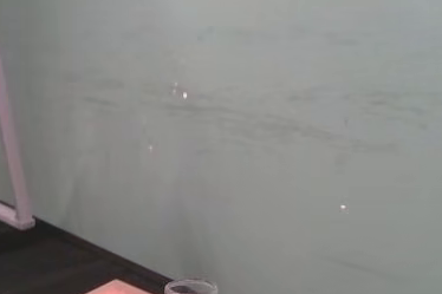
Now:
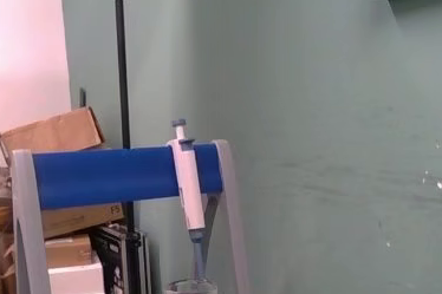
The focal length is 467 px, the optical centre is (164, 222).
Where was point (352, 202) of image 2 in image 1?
[123, 112]
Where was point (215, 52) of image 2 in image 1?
out of view
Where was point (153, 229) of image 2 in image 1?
out of view
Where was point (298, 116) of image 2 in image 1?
[75, 30]
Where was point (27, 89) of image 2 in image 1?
out of view
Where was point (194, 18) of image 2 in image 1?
out of view
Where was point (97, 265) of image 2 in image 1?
out of view
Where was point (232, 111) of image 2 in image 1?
[14, 23]
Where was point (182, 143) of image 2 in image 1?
out of view
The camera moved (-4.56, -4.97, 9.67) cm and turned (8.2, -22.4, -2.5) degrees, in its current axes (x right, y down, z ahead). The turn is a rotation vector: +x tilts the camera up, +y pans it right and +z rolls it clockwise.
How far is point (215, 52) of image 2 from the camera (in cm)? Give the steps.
Match in image 1: out of view, so can't triangulate
Depth by eye ~ 122.5 cm
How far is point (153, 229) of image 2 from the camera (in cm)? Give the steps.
Match in image 1: out of view, so can't triangulate
Depth by eye ~ 180.2 cm
